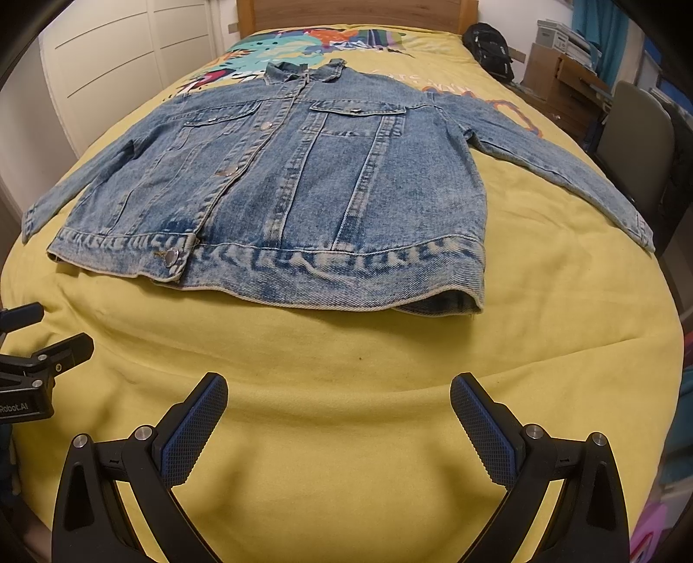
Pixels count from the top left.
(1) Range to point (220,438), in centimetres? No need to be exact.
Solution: 13 cm.
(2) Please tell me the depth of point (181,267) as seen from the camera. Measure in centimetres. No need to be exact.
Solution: 17 cm.
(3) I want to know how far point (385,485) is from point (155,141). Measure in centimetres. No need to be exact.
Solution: 51 cm.
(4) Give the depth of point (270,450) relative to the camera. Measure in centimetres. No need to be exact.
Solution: 13 cm.
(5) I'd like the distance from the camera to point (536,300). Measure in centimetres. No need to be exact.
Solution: 17 cm.
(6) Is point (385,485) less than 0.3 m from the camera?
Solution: Yep.
